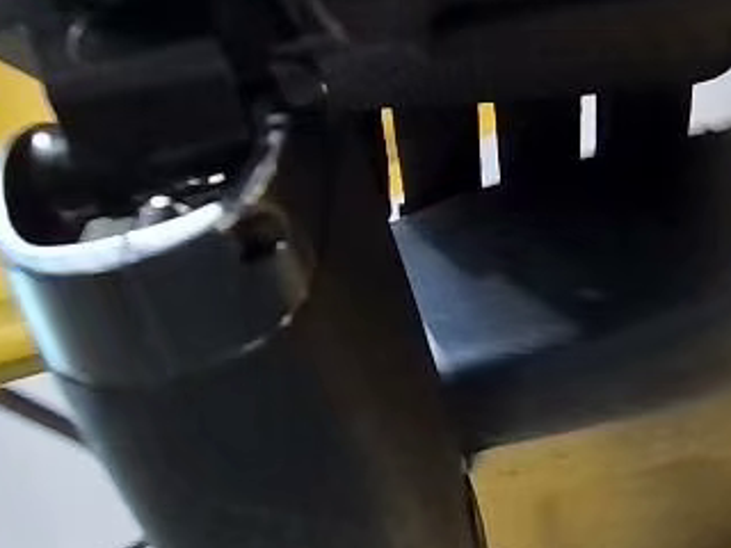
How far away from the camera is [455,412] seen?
0.08 m

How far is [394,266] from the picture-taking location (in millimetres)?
67

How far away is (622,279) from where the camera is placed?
3.19 inches

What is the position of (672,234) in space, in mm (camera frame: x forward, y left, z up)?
(83, -39, 5)

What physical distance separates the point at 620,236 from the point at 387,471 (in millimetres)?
43

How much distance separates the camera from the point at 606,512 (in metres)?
0.10

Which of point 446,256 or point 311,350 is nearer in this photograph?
point 311,350

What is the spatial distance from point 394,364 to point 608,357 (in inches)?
1.16

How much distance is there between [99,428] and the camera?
6.6 centimetres

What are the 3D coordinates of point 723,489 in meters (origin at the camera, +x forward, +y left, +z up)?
(0.098, -0.054, -0.033)

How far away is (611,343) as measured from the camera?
0.08 metres

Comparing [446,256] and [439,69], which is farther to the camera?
[446,256]

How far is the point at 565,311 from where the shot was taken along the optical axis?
0.267 feet

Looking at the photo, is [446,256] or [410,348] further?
[446,256]

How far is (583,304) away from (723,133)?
3.7 cm

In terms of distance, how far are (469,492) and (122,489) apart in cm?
3.6

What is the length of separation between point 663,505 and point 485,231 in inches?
2.02

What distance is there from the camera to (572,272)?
0.277 ft

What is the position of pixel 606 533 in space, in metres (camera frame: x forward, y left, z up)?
(0.108, -0.039, -0.042)

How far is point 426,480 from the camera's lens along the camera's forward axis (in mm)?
70
